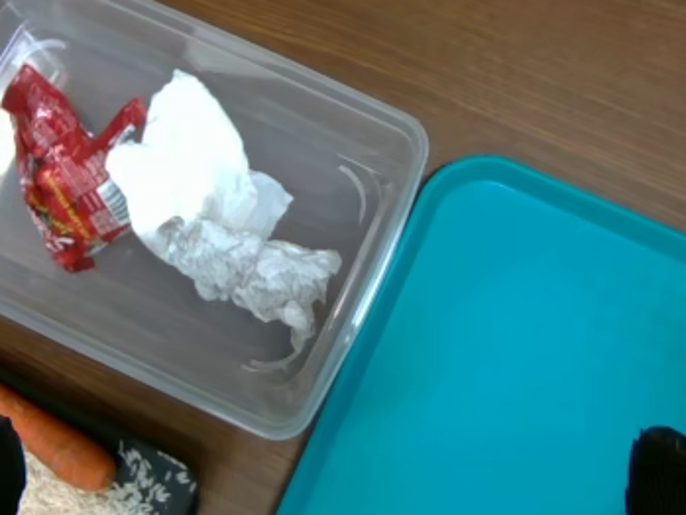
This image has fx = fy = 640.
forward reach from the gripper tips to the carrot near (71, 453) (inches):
9
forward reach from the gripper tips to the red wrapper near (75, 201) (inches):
12
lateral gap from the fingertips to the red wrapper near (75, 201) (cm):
left: 16
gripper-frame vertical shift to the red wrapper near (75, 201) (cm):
down: 9
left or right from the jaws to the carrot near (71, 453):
left
